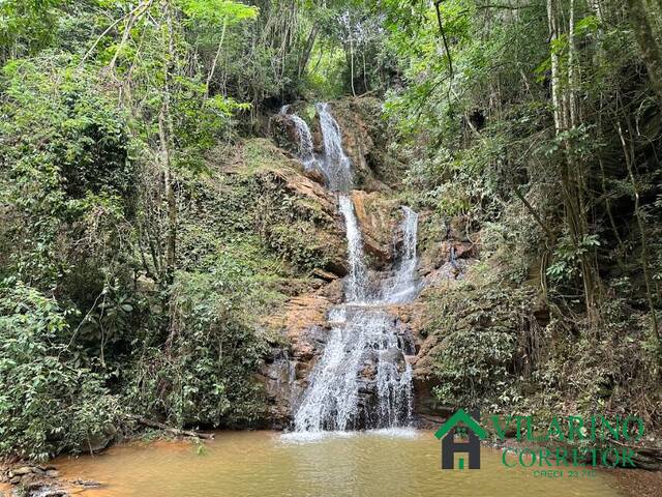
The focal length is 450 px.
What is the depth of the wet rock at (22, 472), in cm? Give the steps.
Opposite edges: (9, 474), (31, 470)
Physical size ≈ 25.1 cm
Size in pixels = √((31 − 9)² + (474 − 470)²) = 22 px
Distance from the camera = focal length × physical size / size in pixels = 450 × 25.1 / 22 = 513.4 cm
